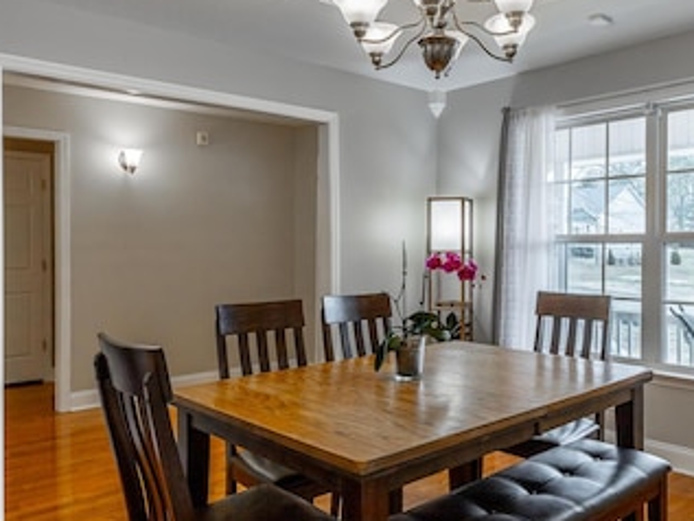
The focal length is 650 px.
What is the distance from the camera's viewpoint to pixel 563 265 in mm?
4083

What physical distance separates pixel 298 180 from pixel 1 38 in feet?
10.7

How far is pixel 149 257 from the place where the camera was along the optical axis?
5.48m

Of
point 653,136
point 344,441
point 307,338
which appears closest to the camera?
point 344,441

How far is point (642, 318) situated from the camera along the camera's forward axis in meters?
3.66

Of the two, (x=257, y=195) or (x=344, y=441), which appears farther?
(x=257, y=195)

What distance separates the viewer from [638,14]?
3113mm

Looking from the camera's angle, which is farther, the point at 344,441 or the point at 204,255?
the point at 204,255

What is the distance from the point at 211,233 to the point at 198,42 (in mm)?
2291

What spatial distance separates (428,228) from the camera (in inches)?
188

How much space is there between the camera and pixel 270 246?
609 centimetres

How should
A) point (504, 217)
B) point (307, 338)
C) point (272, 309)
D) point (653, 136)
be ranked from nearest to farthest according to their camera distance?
point (272, 309)
point (653, 136)
point (504, 217)
point (307, 338)

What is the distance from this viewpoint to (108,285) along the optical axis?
5298 mm

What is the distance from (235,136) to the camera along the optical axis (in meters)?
5.83

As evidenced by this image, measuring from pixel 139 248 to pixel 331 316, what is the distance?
2841 millimetres

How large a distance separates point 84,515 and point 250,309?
1.32 m

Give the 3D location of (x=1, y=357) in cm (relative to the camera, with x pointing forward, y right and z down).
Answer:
(319, -156, 45)

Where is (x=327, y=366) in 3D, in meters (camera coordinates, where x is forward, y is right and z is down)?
(2.65, -0.07, 0.43)

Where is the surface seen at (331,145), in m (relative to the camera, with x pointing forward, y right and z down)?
(4.31, -0.08, -0.75)

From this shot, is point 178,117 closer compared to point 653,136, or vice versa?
point 653,136

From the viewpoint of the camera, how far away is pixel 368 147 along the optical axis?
4.48m

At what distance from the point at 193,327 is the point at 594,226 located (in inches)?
135

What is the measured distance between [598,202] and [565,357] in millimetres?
1581
